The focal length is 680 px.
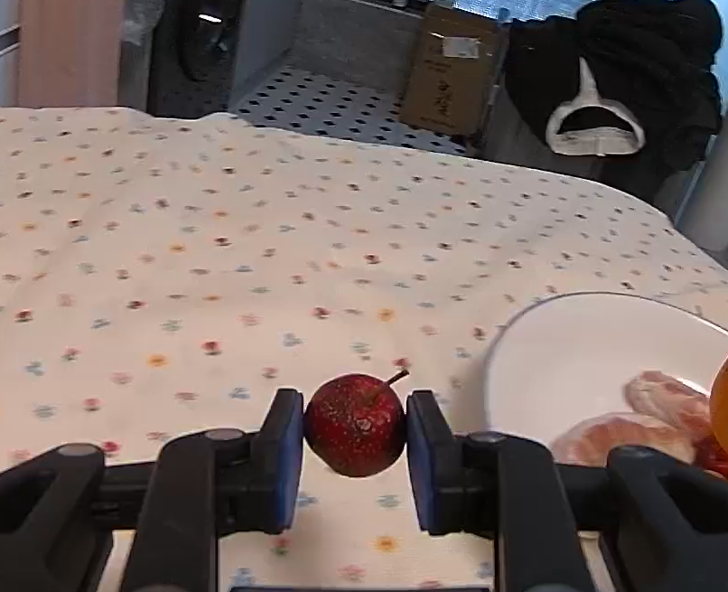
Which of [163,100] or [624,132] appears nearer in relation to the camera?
[624,132]

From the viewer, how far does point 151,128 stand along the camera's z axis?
0.451m

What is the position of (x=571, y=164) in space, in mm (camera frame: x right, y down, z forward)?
(397, -246, 1228)

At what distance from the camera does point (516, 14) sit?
8.550 ft

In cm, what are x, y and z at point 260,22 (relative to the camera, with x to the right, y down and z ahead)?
(-36.8, -96.7, 223.4)

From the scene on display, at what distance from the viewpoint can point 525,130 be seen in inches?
47.81

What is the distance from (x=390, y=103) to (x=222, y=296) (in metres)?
2.456

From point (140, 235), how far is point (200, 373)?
105 mm

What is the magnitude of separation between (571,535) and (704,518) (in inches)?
0.87

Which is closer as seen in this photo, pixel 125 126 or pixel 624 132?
pixel 125 126

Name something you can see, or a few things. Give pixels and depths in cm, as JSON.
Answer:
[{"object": "floral tablecloth", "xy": [23, 258], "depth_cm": 31.5}, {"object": "plate", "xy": [592, 340], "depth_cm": 32.7}, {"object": "small red fruit", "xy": [354, 426], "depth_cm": 14.1}]

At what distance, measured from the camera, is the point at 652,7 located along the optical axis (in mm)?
1138

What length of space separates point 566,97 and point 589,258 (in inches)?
31.42

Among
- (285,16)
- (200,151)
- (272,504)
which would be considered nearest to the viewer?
(272,504)

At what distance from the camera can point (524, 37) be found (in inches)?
46.05

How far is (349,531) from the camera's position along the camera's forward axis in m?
0.240

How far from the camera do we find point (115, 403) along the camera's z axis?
26.1cm

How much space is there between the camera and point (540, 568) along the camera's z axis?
68 mm
